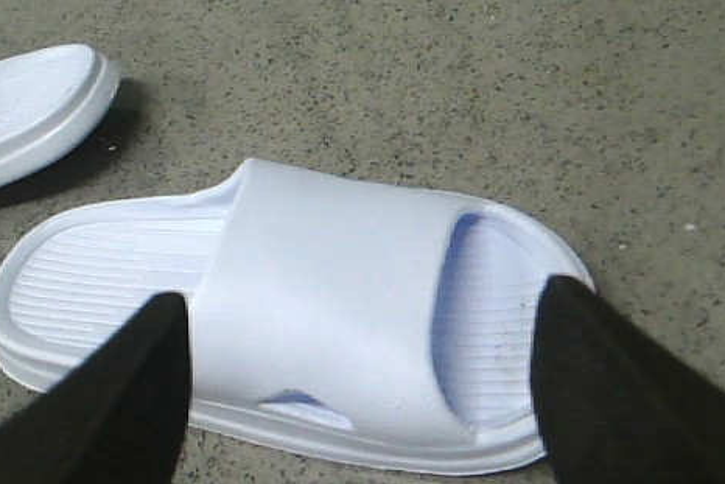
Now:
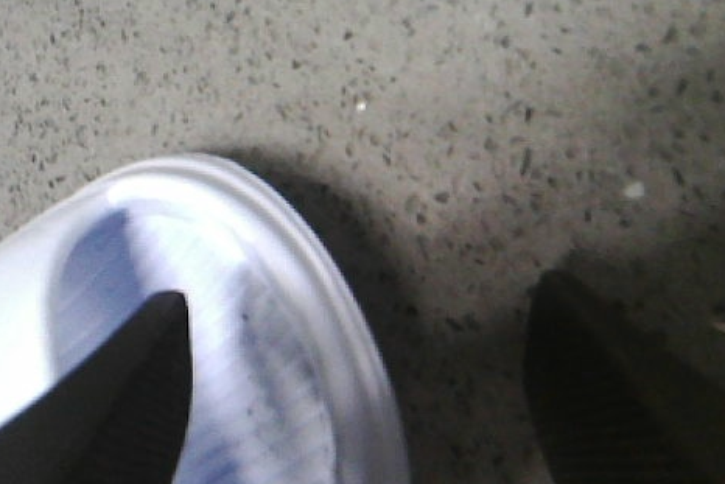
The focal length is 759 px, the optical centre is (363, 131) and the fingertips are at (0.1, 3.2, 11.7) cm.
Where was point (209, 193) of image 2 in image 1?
[544, 236]
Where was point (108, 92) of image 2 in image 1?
[466, 153]
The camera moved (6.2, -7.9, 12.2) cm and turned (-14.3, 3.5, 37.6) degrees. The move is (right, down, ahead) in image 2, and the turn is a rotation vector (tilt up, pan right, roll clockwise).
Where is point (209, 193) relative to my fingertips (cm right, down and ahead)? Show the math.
In image 1: (544, 236)
Lens distortion: small
Corrected for the turn = (544, 236) rotated by (14.3, -3.5, -37.6) degrees = (467, -59)
Shift in x = 467 - 209 = 258 px
Pixels from centre = 467 - 363 = 104 px
Depth = (focal length * move right - pixels from centre * move ahead) / shift = (759 * 6.2 - 104 * 12.2) / 258 = (4705.8 - 1268.8) / 258 = 3437 / 258 = 13.3 cm
Right of the camera = (x - centre x) * depth / focal length = (209 - 363) * 13.3 / 759 = -2.7 cm
Down from the camera = (y - centre y) * depth / focal length = (193 - 131) * 13.3 / 759 = 1.1 cm
Offset = (right, down, depth) - fingertips = (-2.7, 1.1, 13.3) - (0.1, 3.2, 11.7) = (-2.8, -2.1, 1.6) cm
If I closed now, would that point be between the fingertips? no
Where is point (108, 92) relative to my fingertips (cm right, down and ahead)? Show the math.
In image 1: (466, 153)
Lens distortion: small
Corrected for the turn = (466, 153) rotated by (14.3, -3.5, -37.6) degrees = (355, -80)
Shift in x = 355 - 108 = 247 px
Pixels from centre = 355 - 363 = -8 px
Depth = (focal length * move right - pixels from centre * move ahead) / shift = (759 * 6.2 - (-8) * 12.2) / 247 = (4705.8 - (-97.6)) / 247 = 4803.4 / 247 = 19.4 cm
Right of the camera = (x - centre x) * depth / focal length = (108 - 363) * 19.4 / 759 = -6.5 cm
Down from the camera = (y - centre y) * depth / focal length = (92 - 131) * 19.4 / 759 = -1.0 cm
Offset = (right, down, depth) - fingertips = (-6.5, -1.0, 19.4) - (0.1, 3.2, 11.7) = (-6.6, -4.2, 7.7) cm
If I closed now, would that point be between the fingertips? no
